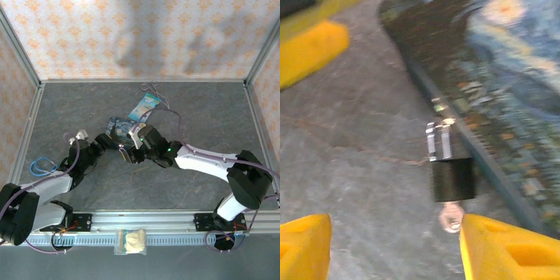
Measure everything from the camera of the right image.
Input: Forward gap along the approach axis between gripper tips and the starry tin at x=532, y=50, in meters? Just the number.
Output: 0.076
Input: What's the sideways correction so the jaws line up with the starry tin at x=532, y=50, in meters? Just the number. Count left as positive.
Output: -0.071
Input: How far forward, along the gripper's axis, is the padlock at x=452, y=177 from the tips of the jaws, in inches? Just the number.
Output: 3.2
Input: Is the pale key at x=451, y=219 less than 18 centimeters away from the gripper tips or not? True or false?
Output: True.
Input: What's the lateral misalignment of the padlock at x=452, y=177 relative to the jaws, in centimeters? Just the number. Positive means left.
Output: -3.8
